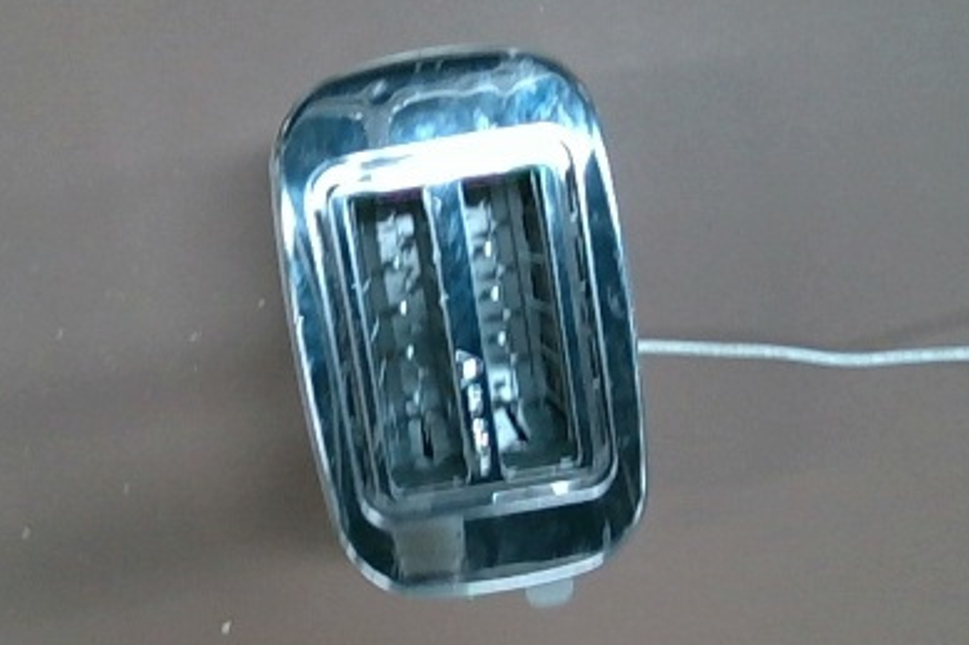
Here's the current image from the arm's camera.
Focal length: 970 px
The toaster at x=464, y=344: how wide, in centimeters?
around 15.4 cm
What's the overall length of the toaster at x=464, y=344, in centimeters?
around 25.0 cm
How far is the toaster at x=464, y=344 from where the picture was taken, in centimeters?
around 43.7 cm
